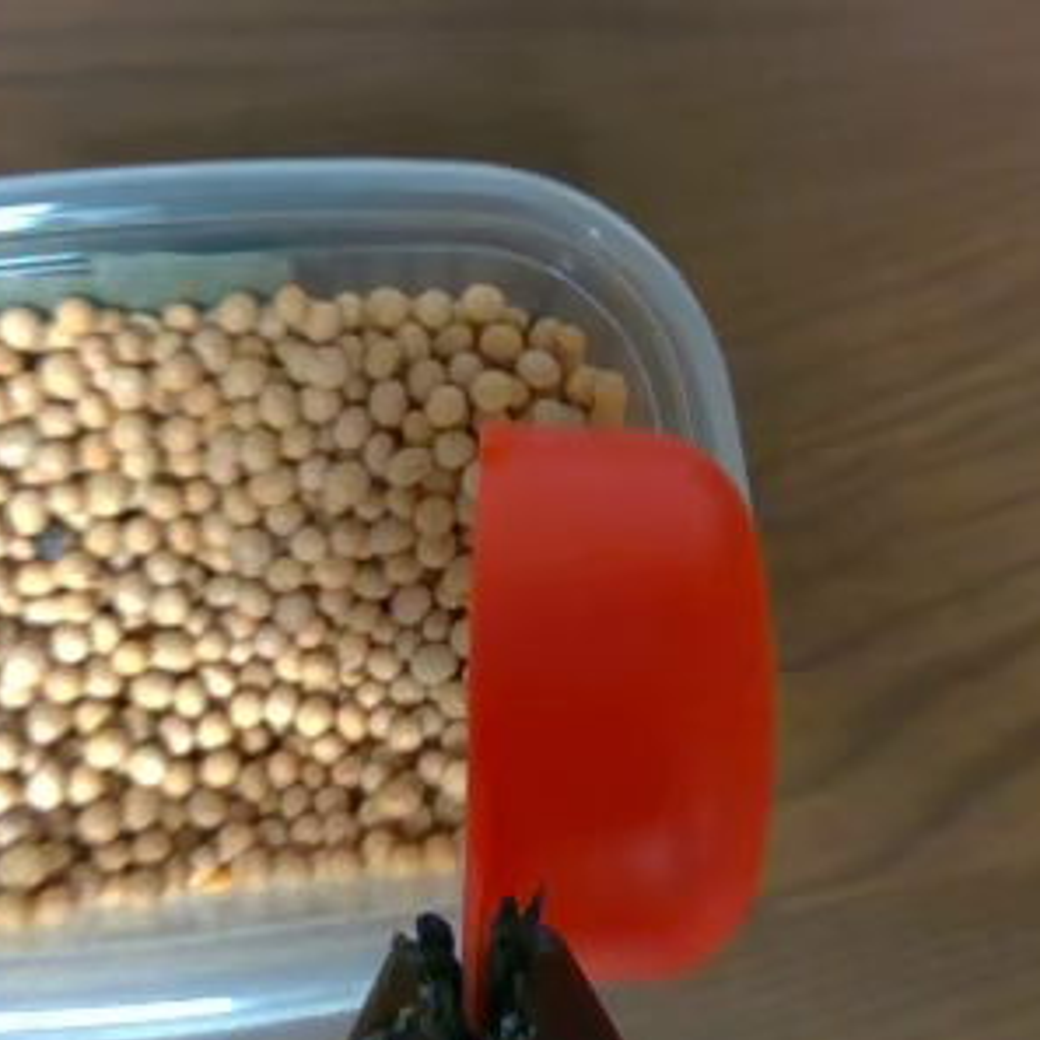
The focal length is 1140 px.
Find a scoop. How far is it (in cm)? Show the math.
Pixel: (621, 646)
Opposite edges: (469, 700), (773, 707)
Apparent size = √((773 - 469)² + (707 - 700)²) = 304 px
Actual size ≈ 3.0 cm
Depth = focal length · actual size / apparent size = 1140 · 3.0 / 304 = 11.2 cm
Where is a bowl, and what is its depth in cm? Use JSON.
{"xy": [148, 232], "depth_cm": 16.4}
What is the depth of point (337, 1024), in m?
0.23
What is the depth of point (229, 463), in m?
0.18
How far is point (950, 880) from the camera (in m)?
0.24
